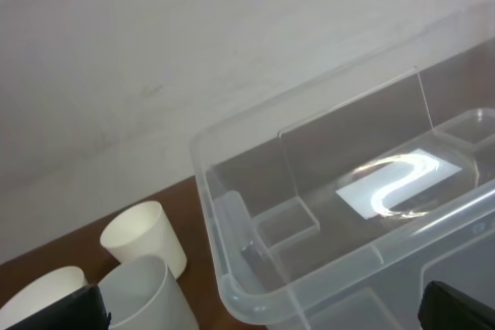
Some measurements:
viewer distance to the container @ <399, 204> (meters): 0.356
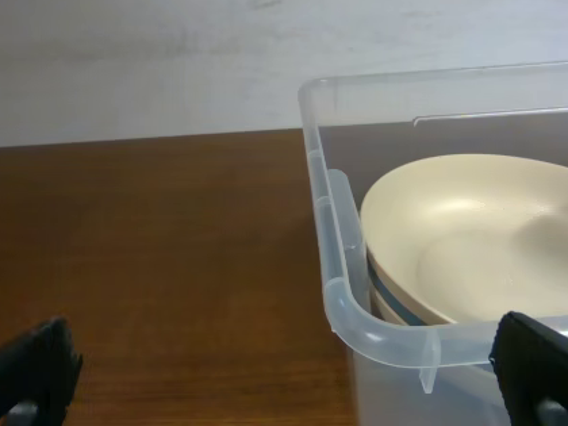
viewer distance to the plate @ <532, 244> (meters): 0.329
